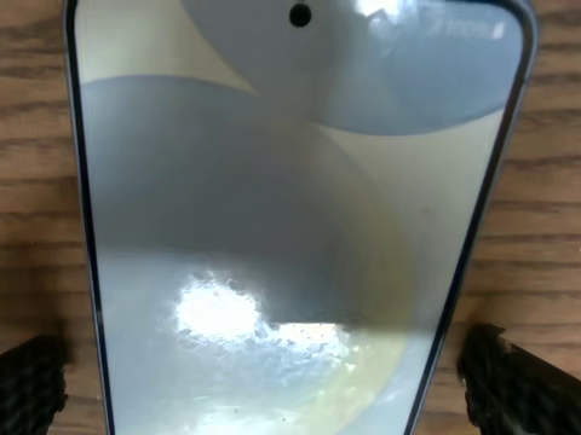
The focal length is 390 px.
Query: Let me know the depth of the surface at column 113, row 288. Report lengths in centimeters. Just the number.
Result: 8.3
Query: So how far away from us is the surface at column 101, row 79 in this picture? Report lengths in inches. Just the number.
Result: 2.6
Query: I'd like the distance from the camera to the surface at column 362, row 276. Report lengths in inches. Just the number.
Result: 3.4
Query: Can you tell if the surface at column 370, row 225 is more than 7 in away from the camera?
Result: No
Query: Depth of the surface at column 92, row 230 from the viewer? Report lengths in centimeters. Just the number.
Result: 7.8
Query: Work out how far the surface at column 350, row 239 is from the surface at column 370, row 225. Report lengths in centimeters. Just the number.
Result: 0.5
